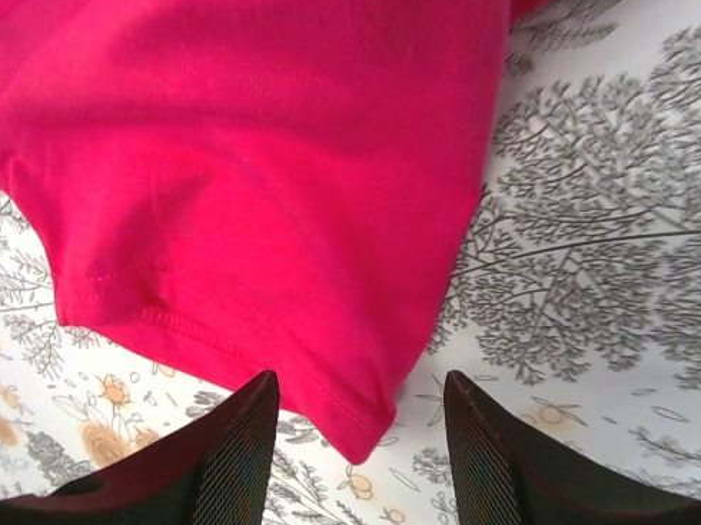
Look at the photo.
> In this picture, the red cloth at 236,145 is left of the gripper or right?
Left, that's it.
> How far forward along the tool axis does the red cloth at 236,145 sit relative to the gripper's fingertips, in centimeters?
Around 5.9 cm to go.
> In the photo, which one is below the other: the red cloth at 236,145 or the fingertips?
The fingertips appear below the red cloth at 236,145 in the photo.
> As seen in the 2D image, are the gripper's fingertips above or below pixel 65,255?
In the 2D image, the gripper's fingertips are below pixel 65,255.
